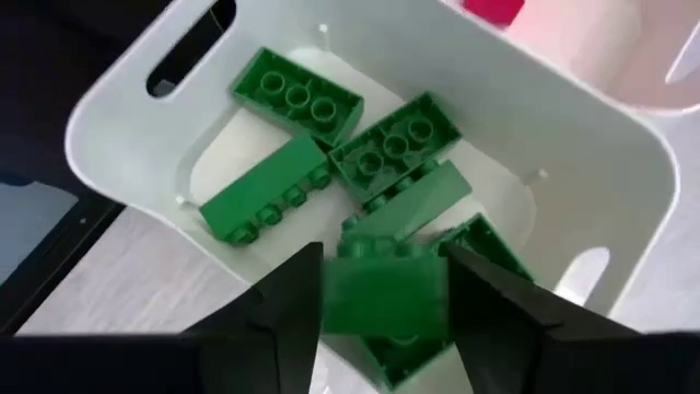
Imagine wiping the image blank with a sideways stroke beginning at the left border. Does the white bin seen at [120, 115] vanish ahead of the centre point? yes
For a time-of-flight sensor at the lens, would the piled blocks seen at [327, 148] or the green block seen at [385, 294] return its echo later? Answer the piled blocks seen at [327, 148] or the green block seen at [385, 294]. the piled blocks
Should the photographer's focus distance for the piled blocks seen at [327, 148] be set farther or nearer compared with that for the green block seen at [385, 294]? farther
